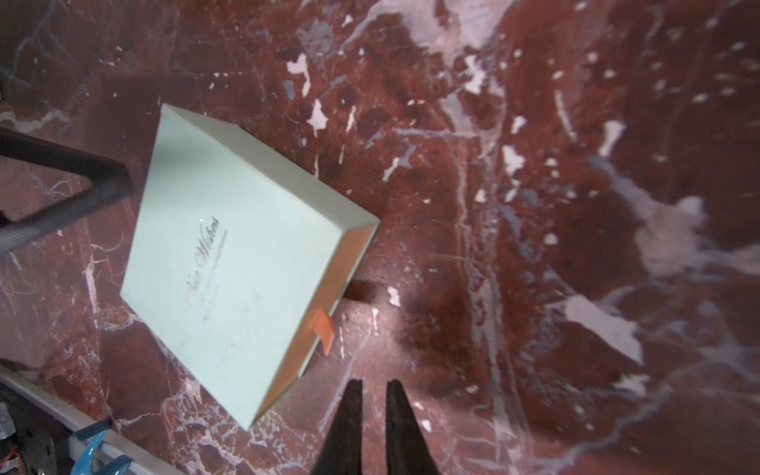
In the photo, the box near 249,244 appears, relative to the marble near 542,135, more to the left.
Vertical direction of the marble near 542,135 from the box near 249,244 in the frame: up
